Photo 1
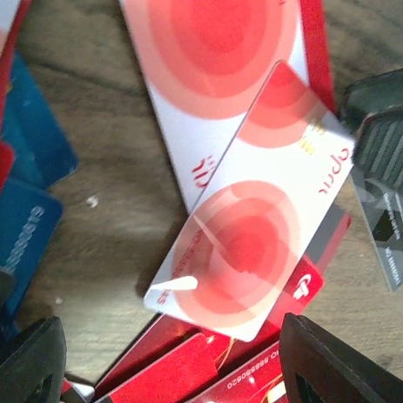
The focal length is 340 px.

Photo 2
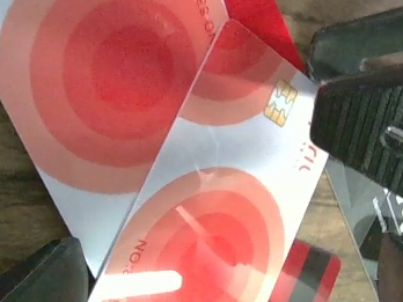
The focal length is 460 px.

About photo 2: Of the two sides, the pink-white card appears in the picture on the left.
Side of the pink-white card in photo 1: right.
